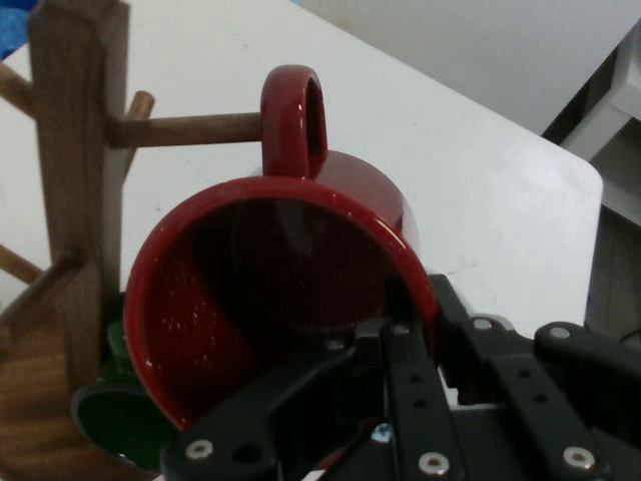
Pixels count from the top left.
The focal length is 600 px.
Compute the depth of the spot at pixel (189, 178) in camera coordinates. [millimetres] Roughly 551 millimetres from the viewpoint.
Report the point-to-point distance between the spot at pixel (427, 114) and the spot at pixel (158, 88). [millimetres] 313 millimetres or so.
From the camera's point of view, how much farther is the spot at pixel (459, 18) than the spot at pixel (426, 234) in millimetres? By about 496 millimetres.
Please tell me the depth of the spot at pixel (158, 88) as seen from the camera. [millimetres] Close to 609 millimetres.
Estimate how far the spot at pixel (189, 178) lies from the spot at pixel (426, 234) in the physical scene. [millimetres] It comes to 240 millimetres.
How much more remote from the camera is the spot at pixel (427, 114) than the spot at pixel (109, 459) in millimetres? 360 millimetres, approximately.
